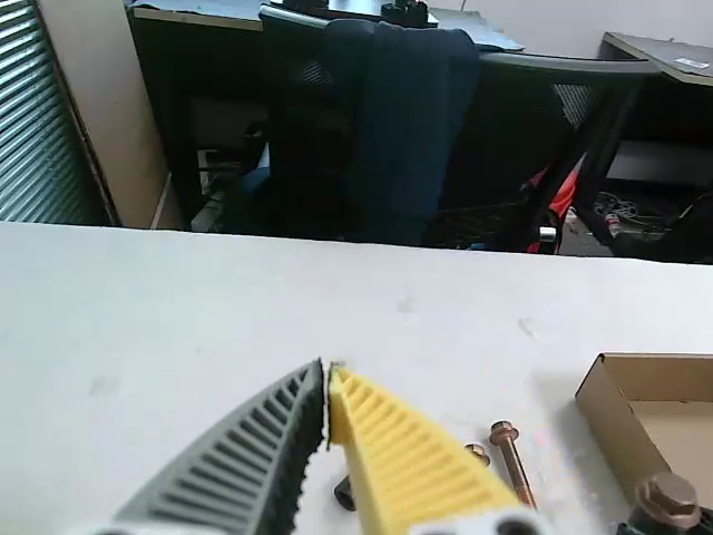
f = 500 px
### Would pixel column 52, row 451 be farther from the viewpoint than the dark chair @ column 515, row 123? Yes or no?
No.

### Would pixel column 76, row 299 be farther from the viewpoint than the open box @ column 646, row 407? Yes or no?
Yes.

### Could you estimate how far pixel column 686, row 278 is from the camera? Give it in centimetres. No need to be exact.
49 cm.

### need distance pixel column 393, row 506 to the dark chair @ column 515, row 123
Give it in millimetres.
731 mm.

